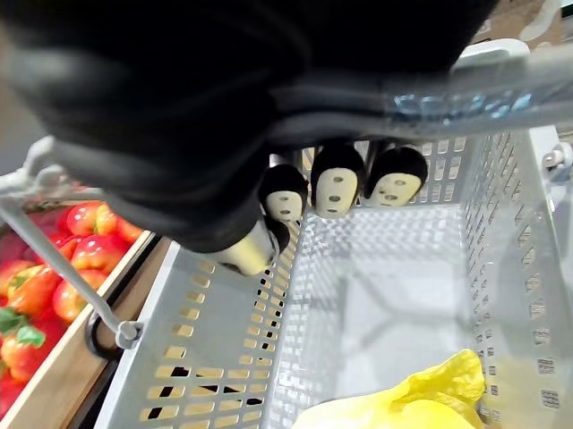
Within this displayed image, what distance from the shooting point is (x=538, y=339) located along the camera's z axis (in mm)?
133

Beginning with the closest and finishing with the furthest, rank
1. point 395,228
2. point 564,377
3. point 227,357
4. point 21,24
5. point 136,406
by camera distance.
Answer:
1. point 21,24
2. point 564,377
3. point 136,406
4. point 227,357
5. point 395,228

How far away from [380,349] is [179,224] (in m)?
0.292

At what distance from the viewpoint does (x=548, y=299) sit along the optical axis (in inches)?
4.90

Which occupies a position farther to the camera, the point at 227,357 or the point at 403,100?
the point at 227,357

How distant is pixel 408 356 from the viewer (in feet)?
0.911

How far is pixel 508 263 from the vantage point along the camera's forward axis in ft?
0.565

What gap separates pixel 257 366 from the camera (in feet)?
0.932

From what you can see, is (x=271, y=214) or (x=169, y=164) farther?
(x=271, y=214)

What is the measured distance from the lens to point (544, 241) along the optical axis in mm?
130

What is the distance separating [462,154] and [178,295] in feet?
0.966

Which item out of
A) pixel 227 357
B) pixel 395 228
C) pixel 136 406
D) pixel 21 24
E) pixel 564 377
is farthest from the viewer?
pixel 395 228

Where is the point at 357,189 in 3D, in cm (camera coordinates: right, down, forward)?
(2.9, -1.3, 10.1)

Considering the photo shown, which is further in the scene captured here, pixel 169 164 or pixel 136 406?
pixel 136 406

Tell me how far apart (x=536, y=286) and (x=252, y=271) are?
0.473ft

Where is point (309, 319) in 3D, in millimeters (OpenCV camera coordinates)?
(37, 117, 334)

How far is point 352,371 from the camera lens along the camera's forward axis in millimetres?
289

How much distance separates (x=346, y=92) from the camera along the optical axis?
0.204ft

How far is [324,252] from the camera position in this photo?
1.227 ft

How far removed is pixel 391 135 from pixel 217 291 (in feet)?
0.652

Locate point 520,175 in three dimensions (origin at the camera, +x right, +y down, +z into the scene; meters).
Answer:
(0.142, -0.029, 0.158)

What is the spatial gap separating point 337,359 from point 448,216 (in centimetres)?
21.6
